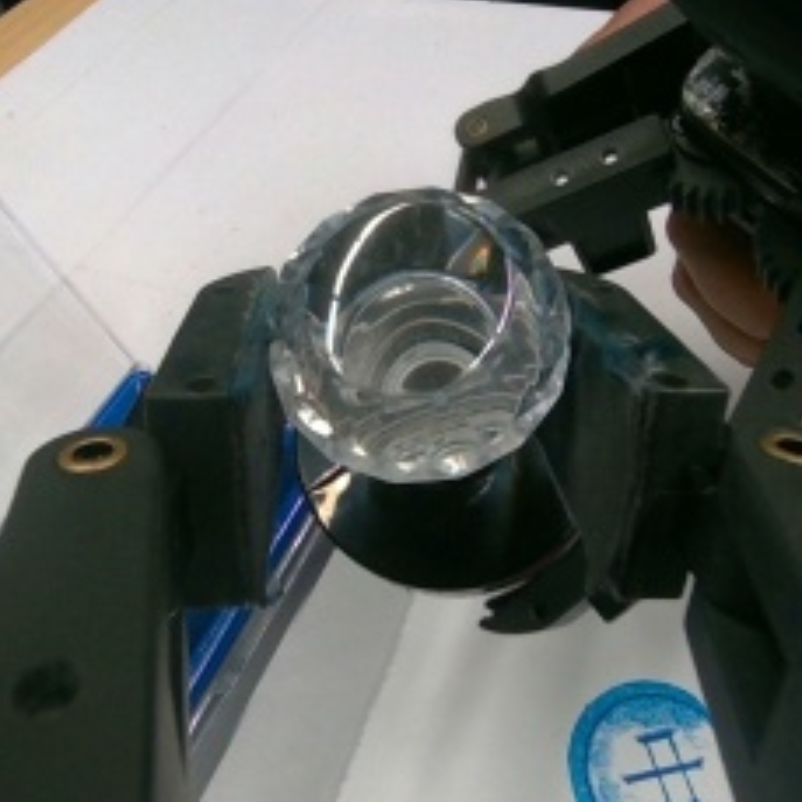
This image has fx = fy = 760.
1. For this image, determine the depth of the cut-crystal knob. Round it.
That's 4 in.
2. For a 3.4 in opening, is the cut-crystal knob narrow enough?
Yes
